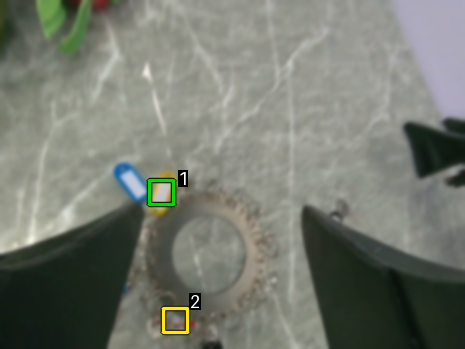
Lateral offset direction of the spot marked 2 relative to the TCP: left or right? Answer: For the spot marked 2, it's left.
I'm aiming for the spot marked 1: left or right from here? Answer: Hmm, left.
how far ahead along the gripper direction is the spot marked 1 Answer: 9.9 cm in the pointing direction.
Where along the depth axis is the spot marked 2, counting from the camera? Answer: The depth is 28.1 cm.
